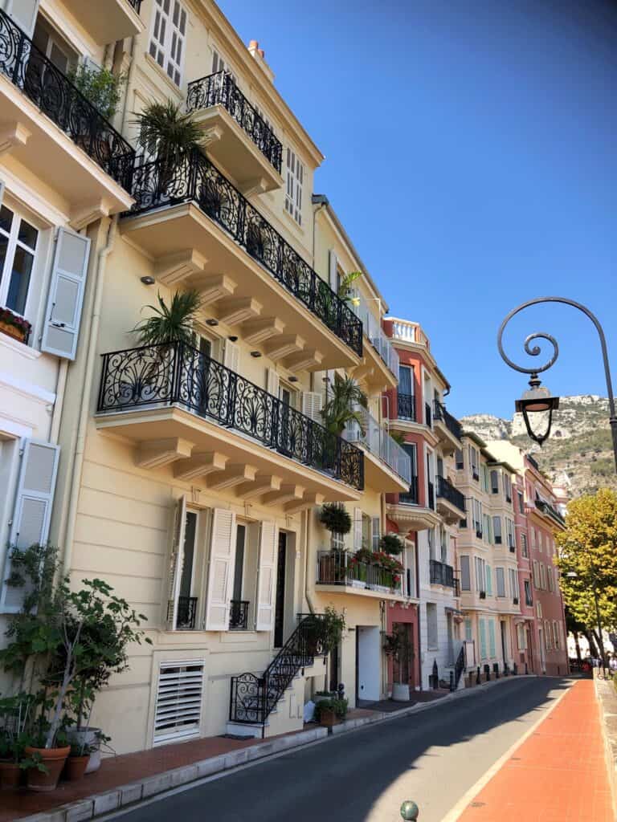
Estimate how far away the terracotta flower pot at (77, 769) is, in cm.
798.6
